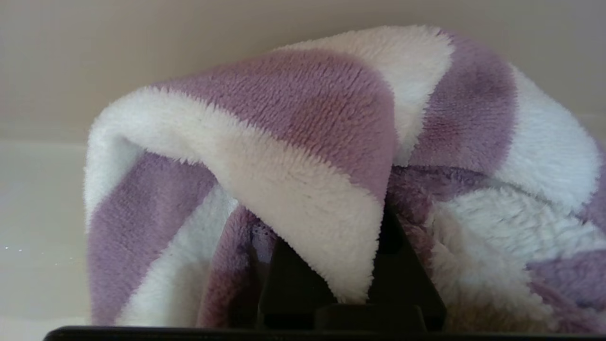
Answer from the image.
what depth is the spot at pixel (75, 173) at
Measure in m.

Roughly 0.218 metres

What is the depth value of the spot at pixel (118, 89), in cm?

Roughly 18.0 centimetres

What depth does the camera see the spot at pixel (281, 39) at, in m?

Roughly 0.155 metres

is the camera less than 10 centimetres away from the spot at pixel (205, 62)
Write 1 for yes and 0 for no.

0

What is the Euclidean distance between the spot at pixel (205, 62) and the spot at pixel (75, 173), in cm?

Roughly 13.6 centimetres

